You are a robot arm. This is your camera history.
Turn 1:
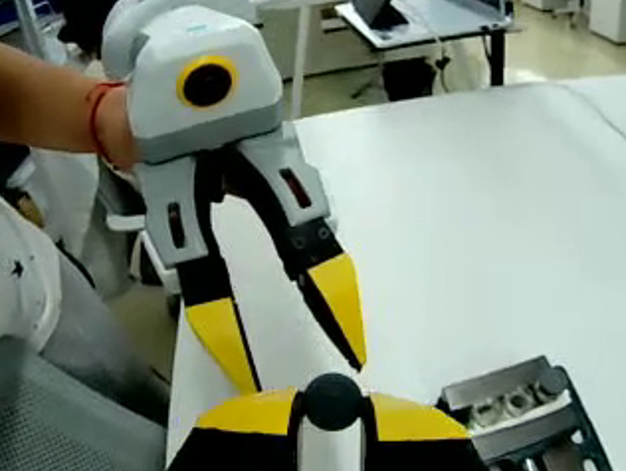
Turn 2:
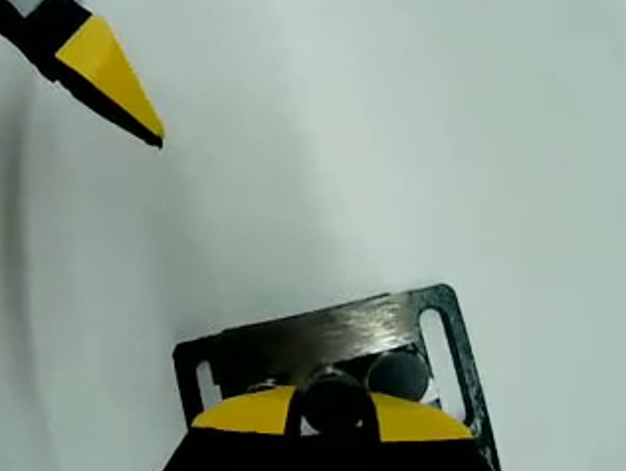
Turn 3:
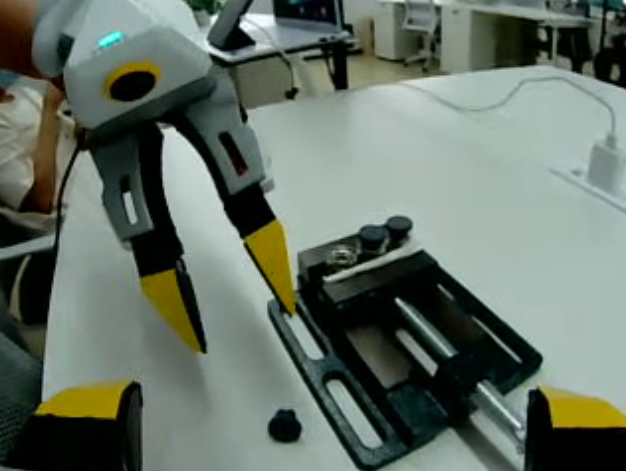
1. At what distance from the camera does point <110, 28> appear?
Point <110, 28> is at a depth of 15.7 cm.
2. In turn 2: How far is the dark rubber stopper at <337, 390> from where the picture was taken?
The dark rubber stopper at <337, 390> lies at roughly 12.2 cm from the camera.
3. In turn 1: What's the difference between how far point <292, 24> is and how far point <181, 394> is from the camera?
How much farther point <292, 24> is than point <181, 394> from the camera: 208.0 cm.
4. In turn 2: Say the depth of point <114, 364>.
The distance from the camera to point <114, 364> is 19.5 cm.
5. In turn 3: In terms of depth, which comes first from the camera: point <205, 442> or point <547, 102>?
Between point <205, 442> and point <547, 102>, the one closer to the camera is point <205, 442>.
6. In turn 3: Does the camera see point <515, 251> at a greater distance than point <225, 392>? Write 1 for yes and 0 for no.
1
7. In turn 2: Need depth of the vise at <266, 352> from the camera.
Judging by eye, the vise at <266, 352> is 15.3 cm from the camera.
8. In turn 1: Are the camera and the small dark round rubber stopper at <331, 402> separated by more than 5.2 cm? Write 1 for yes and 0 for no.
1
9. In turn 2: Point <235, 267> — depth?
The picture puts point <235, 267> at a depth of 20.6 cm.
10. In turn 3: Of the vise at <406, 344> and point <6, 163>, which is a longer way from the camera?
Looking at the vise at <406, 344> and point <6, 163>, the one further back is point <6, 163>.
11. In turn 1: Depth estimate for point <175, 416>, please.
Point <175, 416> is at a depth of 31.3 cm.
